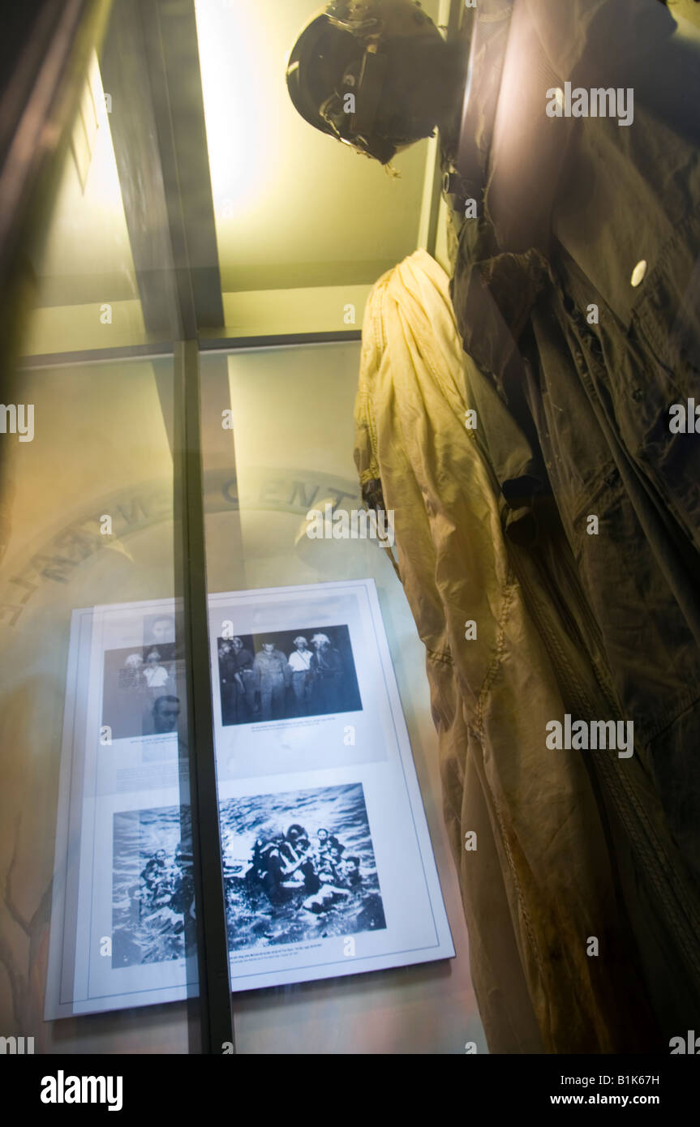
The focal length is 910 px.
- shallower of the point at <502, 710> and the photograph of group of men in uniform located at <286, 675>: the point at <502, 710>
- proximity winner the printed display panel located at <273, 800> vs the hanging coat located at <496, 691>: the hanging coat
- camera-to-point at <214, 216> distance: 1285 millimetres
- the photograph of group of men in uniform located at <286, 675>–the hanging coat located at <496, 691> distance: 298 millimetres
